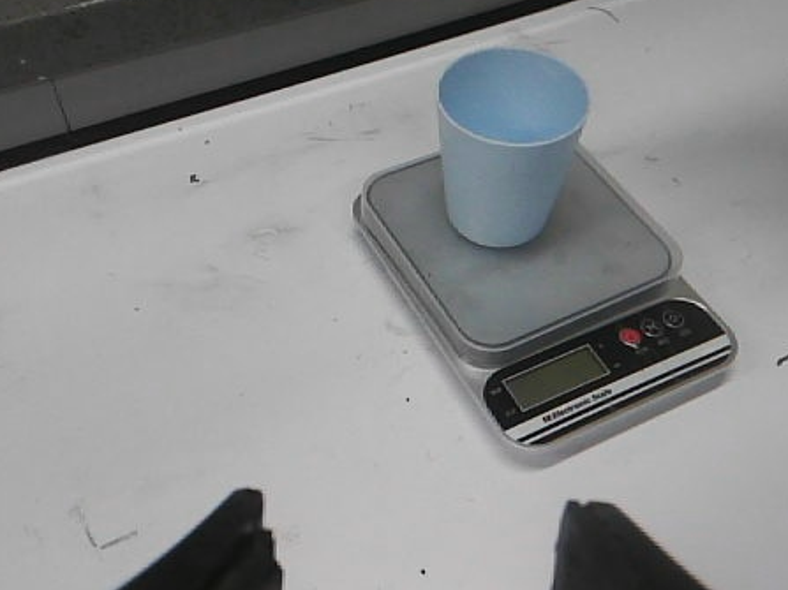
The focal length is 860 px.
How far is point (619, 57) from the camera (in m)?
0.65
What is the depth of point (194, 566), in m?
0.10
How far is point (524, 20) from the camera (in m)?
0.68
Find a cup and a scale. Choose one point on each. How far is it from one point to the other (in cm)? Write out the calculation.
Cup: pixel (510, 104), depth ≈ 45.8 cm
Scale: pixel (577, 333), depth ≈ 46.1 cm
Gap in the image plane ≈ 12.6 cm
Depth gap = 46.1 − 45.8 = 0.3 cm
Straight-line distance = √(gap in the image plane² + depth gap²) = √(12.6² + 0.3²) = 12.6 cm
